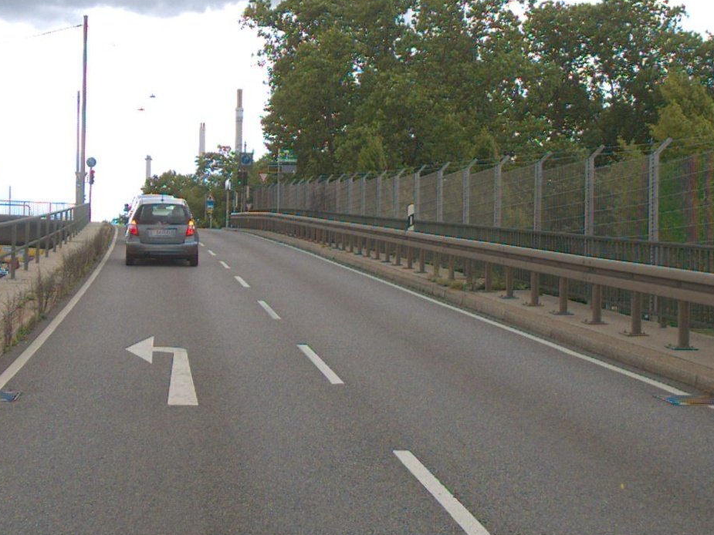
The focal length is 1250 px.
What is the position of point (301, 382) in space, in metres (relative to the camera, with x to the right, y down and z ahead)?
(-0.52, 1.02, 11.62)

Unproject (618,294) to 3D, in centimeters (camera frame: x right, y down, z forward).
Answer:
(356, 35, 1754)

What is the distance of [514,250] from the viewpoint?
64.5 ft

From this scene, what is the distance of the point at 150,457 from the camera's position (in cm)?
794

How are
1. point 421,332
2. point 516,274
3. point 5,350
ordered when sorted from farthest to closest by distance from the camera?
point 516,274 → point 421,332 → point 5,350

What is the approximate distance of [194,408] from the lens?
982cm

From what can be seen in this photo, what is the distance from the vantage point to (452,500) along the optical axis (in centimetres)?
705

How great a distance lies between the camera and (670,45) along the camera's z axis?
8038 cm

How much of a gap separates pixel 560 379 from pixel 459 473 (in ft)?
14.8

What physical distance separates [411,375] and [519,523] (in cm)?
563

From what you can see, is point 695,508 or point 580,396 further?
point 580,396

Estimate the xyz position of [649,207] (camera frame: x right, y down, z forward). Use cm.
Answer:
(433, -86, 1912)

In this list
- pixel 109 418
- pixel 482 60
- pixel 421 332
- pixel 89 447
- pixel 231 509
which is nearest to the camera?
pixel 231 509

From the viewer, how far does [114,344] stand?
14.0 m

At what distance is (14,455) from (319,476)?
1983 millimetres

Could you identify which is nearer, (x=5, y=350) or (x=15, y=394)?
(x=15, y=394)

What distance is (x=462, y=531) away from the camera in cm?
637

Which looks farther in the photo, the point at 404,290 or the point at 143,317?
the point at 404,290

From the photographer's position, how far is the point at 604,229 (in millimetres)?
18770

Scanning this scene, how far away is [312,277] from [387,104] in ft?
99.8

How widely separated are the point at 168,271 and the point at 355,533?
2181 cm

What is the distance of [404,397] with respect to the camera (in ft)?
35.2

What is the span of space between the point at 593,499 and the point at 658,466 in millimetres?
1229
